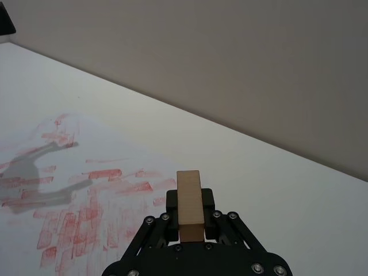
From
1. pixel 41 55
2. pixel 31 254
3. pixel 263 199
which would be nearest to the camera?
pixel 31 254

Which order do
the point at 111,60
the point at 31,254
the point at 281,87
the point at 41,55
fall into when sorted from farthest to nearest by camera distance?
the point at 41,55 → the point at 111,60 → the point at 281,87 → the point at 31,254

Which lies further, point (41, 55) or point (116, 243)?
point (41, 55)

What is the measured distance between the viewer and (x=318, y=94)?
317 mm

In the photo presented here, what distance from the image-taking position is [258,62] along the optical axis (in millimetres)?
338

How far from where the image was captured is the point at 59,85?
1.543ft

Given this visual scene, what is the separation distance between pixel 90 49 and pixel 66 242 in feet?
1.378

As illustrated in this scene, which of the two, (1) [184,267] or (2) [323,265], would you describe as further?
(2) [323,265]

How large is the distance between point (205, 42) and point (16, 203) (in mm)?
340

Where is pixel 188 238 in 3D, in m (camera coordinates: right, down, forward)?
(0.002, 0.065, 0.145)

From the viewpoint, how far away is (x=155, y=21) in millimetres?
391

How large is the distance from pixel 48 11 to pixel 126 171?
456mm

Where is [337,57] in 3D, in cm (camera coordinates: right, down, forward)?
(19.5, -10.4, 28.7)

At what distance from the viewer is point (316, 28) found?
0.933 feet

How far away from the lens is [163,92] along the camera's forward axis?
1.486 ft

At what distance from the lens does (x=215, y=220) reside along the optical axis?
139mm

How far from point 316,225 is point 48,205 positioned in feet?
1.031

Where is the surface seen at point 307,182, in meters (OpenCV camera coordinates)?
(0.170, 0.061, 0.310)

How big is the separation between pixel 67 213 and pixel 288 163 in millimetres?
301

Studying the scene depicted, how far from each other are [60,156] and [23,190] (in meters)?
0.063

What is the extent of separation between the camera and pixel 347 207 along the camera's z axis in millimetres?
283

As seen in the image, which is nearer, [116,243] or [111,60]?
[116,243]

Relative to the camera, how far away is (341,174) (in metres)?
0.321
